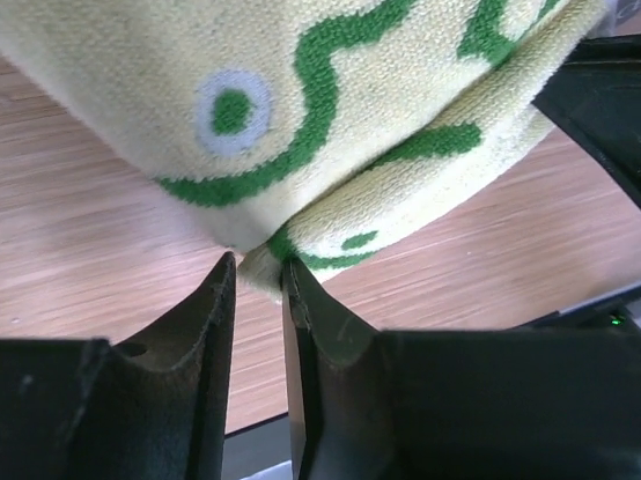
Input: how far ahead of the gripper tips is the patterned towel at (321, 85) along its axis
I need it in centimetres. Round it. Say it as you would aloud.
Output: one centimetre
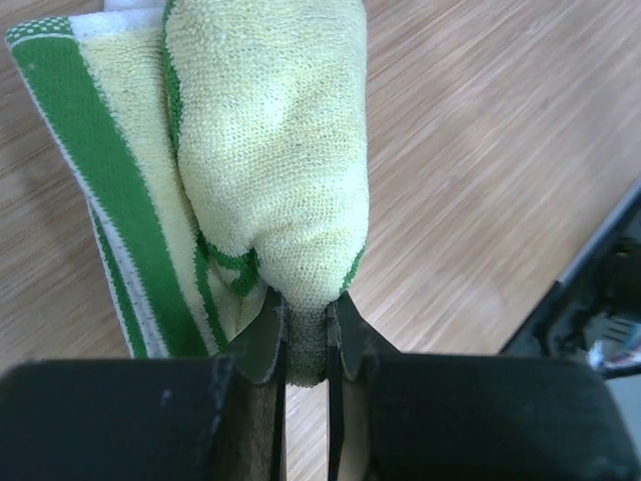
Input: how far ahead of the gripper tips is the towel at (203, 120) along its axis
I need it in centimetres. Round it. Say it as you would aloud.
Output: one centimetre
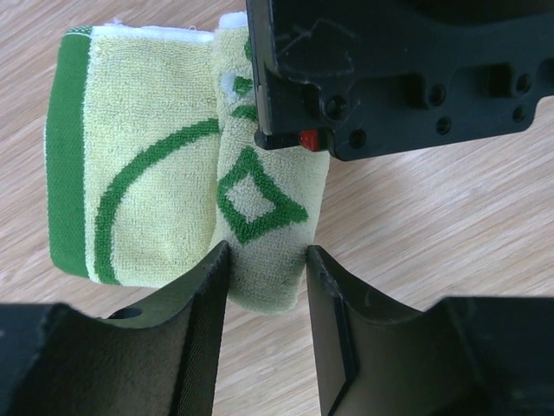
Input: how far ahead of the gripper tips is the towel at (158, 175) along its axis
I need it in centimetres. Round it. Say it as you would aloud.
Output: four centimetres
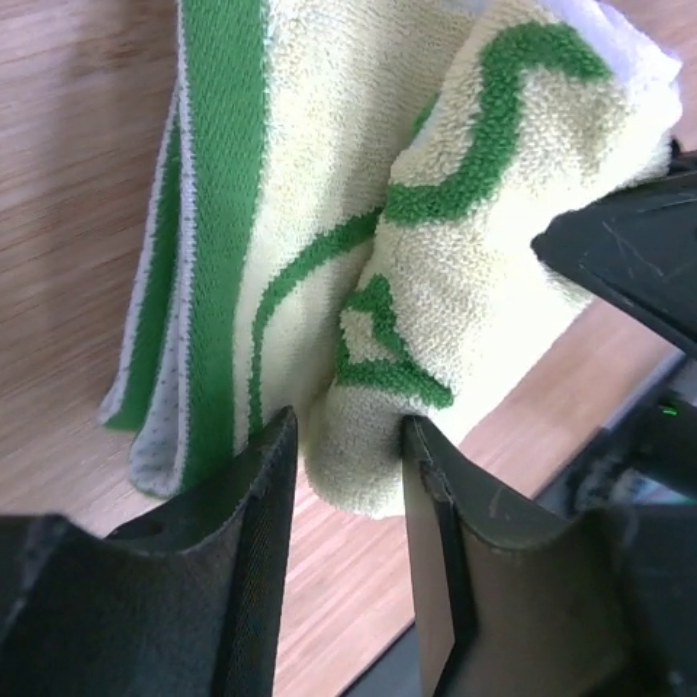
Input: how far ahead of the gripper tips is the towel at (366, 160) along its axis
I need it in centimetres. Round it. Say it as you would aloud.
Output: four centimetres
